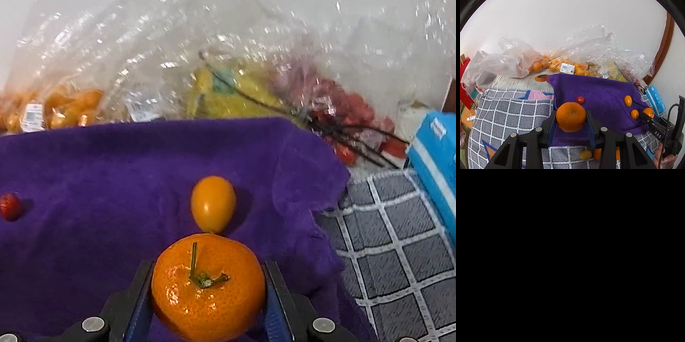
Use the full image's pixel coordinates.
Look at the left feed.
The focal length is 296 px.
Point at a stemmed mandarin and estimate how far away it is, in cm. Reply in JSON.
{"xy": [208, 292], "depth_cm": 8.9}
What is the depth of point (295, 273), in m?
0.159
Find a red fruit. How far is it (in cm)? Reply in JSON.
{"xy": [10, 206], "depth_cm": 22.5}
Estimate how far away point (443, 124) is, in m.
0.185
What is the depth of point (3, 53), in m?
0.340
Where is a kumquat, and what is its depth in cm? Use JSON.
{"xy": [213, 203], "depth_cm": 20.1}
